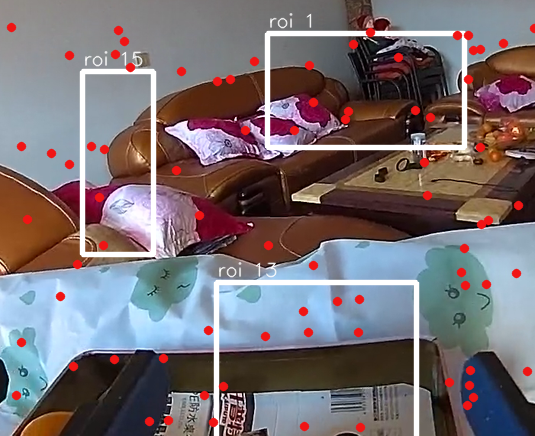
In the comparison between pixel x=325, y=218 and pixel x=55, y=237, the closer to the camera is pixel x=55, y=237.
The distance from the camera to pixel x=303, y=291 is 26.0cm.
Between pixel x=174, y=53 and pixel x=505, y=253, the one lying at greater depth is pixel x=174, y=53.
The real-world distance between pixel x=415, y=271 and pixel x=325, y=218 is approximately 133.7cm.
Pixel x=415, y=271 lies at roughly 25.0cm from the camera.
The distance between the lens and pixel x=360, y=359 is 21.9cm.
